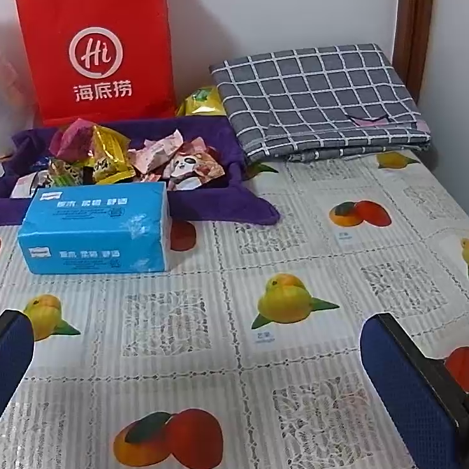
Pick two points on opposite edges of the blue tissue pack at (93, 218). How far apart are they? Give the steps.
True size ≈ 9.9 cm
Opposite edges: (93, 184), (95, 274)
Apparent size = √((95 - 93)² + (274 - 184)²) = 90 px
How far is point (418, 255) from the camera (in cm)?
39.4
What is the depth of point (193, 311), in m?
0.361
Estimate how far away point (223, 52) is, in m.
0.687
